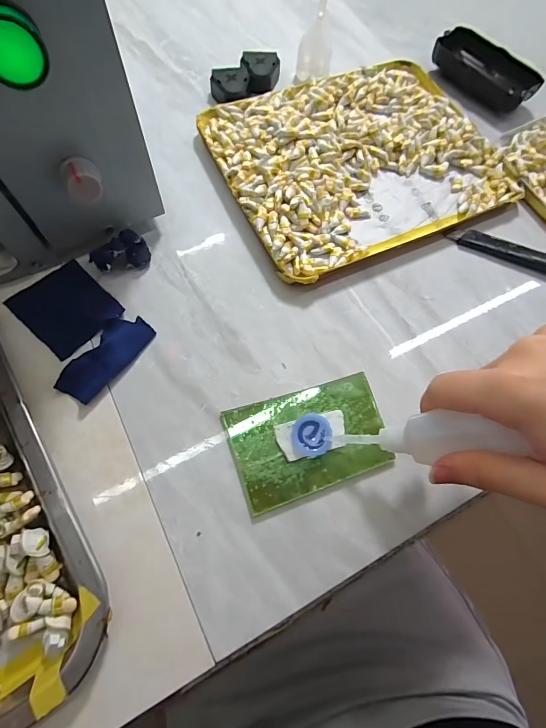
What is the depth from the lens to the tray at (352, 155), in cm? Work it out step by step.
Edge pixels: (238, 205), (464, 114)
Physical span across the view ≈ 21.9 cm
Span in pixels = √((464 - 238)² + (205 - 114)²) = 244 px
Focal length ≈ 360 px
Depth = focal length × physical span / span in pixels = 360 × 21.9 / 244 = 32.3 cm
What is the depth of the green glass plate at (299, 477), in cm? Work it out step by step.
Edge pixels: (235, 468), (382, 419)
Physical span across the view ≈ 10.5 cm
Span in pixels = √((382 - 235)² + (468 - 419)²) = 155 px
Depth = focal length × physical span / span in pixels = 360 × 10.5 / 155 = 24.4 cm
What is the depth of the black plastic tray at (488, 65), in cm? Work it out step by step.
Edge pixels: (437, 39), (529, 99)
Physical span across the view ≈ 11.5 cm
Span in pixels = √((529 - 437)² + (99 - 39)²) = 110 px
Depth = focal length × physical span / span in pixels = 360 × 11.5 / 110 = 37.6 cm
